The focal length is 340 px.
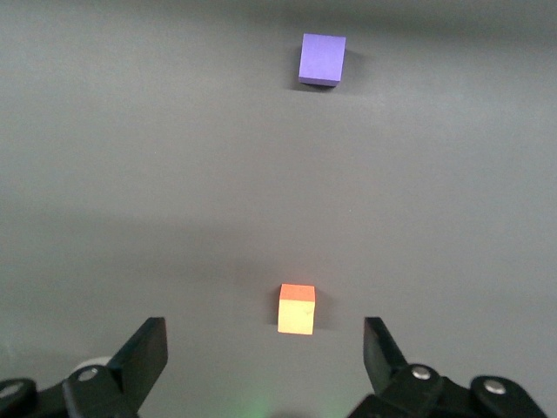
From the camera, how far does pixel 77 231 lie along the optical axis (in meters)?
0.626

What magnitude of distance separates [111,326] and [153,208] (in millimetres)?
263

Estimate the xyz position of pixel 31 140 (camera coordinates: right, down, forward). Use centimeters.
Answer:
(-44.4, -12.4, 59.5)

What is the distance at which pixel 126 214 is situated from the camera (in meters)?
0.613

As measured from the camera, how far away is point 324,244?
59.9 cm

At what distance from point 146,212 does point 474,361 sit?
67.0 cm

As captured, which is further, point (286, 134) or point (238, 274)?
point (238, 274)

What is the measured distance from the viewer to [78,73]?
22.22 inches

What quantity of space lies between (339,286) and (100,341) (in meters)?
0.492

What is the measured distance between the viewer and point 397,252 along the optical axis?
1.948ft

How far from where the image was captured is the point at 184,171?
1.931 ft

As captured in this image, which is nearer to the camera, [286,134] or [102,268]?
[286,134]

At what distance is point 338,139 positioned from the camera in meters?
0.560

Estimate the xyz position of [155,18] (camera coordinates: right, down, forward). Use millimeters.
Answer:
(-202, -309, 538)

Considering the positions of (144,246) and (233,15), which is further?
(144,246)

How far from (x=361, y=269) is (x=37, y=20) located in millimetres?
689

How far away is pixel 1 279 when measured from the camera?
658mm
